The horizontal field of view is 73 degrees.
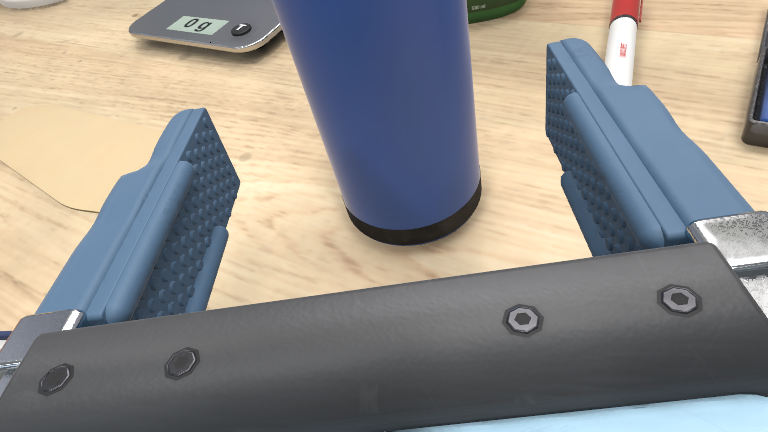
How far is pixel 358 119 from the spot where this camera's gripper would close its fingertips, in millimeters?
60

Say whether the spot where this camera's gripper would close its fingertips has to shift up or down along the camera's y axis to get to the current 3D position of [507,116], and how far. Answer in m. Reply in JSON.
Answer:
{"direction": "up", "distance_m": 0.034}

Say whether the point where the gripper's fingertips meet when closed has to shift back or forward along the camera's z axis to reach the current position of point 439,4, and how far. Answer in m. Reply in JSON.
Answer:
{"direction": "forward", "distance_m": 0.033}

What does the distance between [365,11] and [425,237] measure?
0.121 metres

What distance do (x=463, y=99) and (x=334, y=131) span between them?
0.057 m

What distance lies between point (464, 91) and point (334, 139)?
6.0 centimetres

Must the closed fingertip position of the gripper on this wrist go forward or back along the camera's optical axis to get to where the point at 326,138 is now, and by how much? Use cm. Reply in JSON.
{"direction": "forward", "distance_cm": 8.3}

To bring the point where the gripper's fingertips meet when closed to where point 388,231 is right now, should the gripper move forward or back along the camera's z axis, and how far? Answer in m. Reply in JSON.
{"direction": "forward", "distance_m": 0.109}

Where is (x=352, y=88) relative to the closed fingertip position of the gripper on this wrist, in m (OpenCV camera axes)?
(-0.011, -0.021, 0.047)

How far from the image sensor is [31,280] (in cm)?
30.8

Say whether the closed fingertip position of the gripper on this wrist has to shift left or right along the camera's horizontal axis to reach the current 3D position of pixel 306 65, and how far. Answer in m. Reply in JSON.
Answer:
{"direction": "left", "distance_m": 0.029}

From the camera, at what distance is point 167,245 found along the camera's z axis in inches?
4.57

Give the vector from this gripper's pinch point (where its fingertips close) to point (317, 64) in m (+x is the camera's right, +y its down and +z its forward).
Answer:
(-0.024, -0.029, 0.046)

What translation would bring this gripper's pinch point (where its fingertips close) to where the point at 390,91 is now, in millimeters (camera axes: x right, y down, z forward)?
(4, -19, 47)

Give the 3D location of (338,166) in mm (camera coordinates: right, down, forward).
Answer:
(-21, -23, 244)

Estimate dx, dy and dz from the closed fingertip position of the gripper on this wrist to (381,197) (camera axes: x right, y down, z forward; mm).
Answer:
(0, 20, 91)

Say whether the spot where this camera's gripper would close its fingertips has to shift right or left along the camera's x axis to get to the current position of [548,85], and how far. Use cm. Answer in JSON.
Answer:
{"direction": "right", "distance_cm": 4.6}

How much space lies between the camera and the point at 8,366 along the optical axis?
0.084m

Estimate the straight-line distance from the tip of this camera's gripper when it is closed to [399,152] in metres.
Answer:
0.070

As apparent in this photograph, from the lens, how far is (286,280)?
27.0cm
